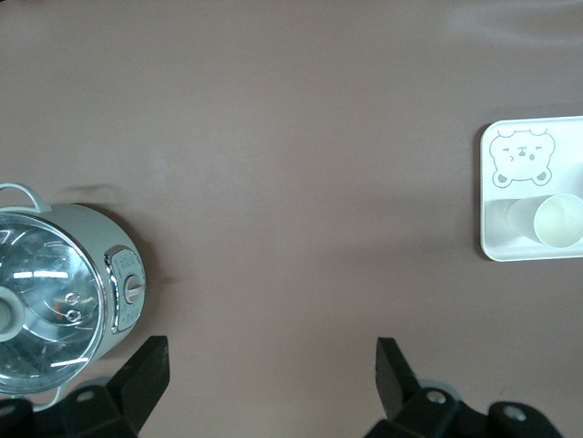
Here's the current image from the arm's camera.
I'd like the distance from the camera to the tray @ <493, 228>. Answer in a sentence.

The estimated depth of the tray @ <493, 228> from the camera is 563 mm.

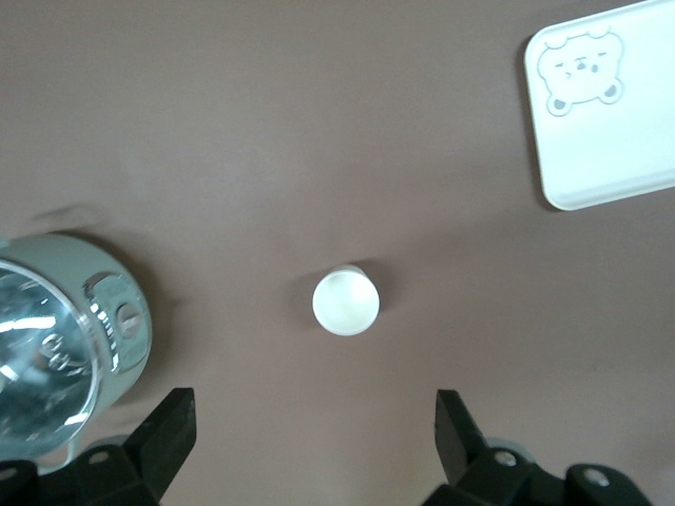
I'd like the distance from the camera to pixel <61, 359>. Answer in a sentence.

The estimated depth of pixel <61, 359> from the camera is 514 mm.

